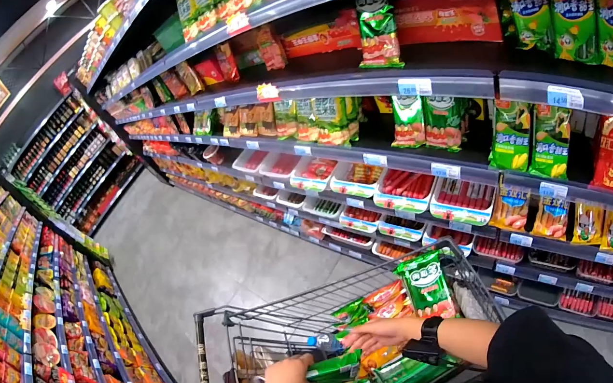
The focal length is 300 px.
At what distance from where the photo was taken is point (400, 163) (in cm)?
84.2

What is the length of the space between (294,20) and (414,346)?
3.203ft

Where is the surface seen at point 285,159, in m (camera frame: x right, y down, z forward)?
(-0.112, -0.171, 1.583)

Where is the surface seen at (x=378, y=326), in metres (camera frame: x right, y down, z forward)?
(0.143, 0.268, 0.536)

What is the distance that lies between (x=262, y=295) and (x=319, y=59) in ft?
4.882

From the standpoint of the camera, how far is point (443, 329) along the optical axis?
0.434 m

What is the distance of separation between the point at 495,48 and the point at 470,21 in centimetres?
9.1

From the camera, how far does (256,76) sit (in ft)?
3.629

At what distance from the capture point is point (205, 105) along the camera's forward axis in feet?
4.178

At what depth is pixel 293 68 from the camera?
974 mm

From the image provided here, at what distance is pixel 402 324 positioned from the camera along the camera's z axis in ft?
1.671

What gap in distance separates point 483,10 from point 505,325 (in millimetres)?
622

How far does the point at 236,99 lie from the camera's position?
1086 mm

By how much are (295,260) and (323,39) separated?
1.493 metres

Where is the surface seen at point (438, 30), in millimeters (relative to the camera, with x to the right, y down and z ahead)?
(328, -394, 605)

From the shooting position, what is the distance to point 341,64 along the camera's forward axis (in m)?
0.906

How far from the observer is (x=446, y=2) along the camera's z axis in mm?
532

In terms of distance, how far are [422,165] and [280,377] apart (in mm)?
650
